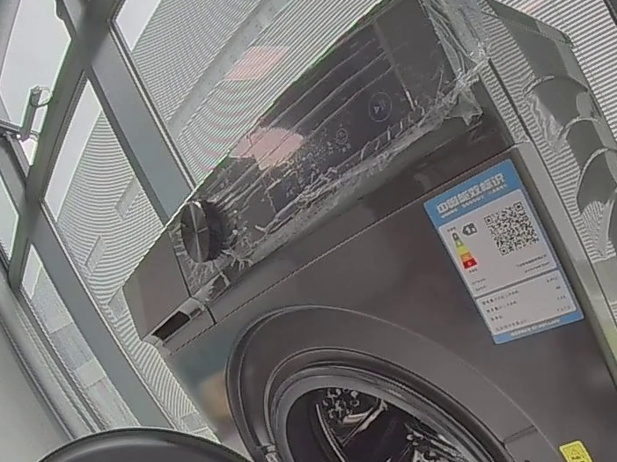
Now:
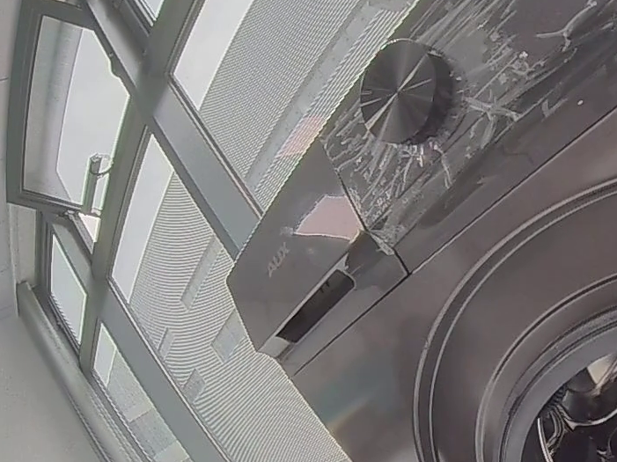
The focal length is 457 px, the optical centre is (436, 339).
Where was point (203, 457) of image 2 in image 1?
[118, 373]
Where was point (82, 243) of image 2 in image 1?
[17, 164]
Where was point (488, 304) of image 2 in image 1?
[259, 348]
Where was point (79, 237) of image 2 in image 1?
[15, 158]
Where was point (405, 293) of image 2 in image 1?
[217, 330]
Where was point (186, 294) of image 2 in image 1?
[110, 220]
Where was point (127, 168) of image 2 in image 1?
[63, 105]
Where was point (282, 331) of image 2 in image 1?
[155, 333]
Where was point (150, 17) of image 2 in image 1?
out of view
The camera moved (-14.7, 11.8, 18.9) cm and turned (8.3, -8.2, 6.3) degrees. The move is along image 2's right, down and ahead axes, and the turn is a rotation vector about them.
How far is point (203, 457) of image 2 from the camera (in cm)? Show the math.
In image 1: (118, 373)
Lens distortion: too large to triangulate
Depth ≈ 245.6 cm
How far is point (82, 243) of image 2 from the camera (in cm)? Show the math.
In image 1: (17, 164)
Lens distortion: too large to triangulate
Depth ≈ 244.9 cm
